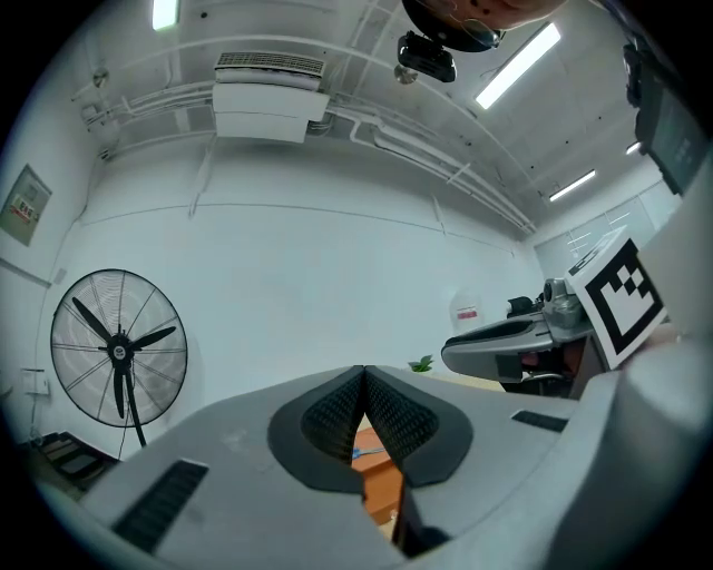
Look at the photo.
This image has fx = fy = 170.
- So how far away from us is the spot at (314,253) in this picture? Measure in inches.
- It's about 46.0 in away.
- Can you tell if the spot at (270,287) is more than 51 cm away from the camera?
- yep
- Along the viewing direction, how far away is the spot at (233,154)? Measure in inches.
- About 44.5 in from the camera.
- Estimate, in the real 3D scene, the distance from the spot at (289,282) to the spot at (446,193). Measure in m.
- Just about 2.608 m.
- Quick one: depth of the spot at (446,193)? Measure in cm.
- Close to 228.2 cm.
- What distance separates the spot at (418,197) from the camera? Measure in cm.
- 190.1 cm.
